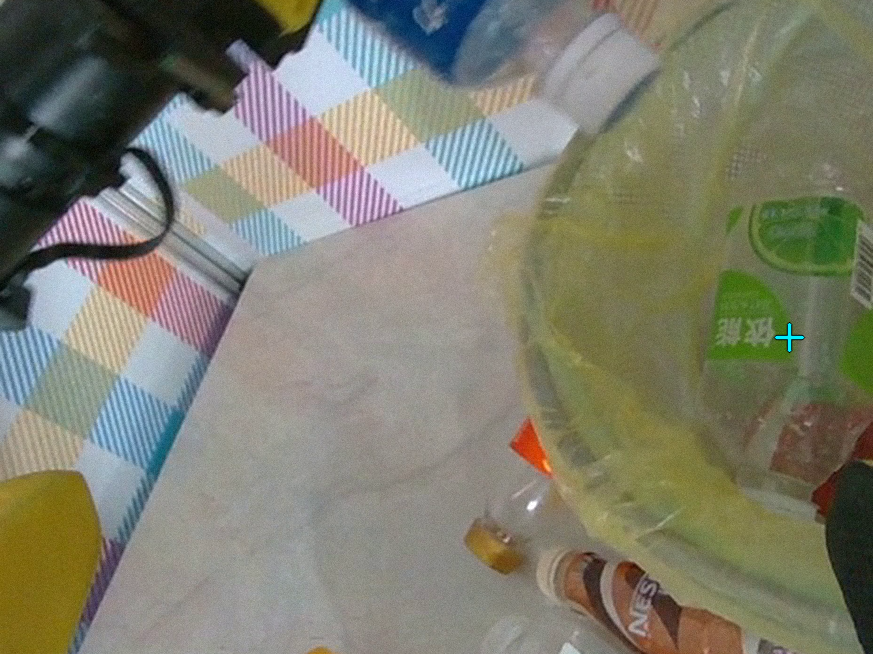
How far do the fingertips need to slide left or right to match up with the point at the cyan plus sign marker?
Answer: To line the gripper up with the point at the cyan plus sign marker, it needs to move 129 millimetres to the right.
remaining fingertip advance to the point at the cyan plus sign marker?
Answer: Projected onto the approach axis, the distance from the fingertips to the point at the cyan plus sign marker comes to 171 millimetres.
